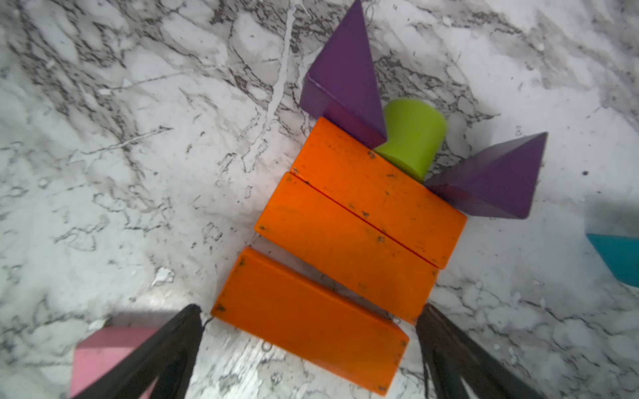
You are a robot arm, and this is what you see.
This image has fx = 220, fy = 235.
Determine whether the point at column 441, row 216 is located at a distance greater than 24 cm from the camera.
No.
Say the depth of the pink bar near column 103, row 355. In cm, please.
~8.9 cm.
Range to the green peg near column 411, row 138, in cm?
~10.9 cm.
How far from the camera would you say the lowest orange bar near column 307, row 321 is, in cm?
~10.0 cm.
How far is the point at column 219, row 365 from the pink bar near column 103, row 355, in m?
~0.046 m.
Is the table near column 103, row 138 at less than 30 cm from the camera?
Yes.
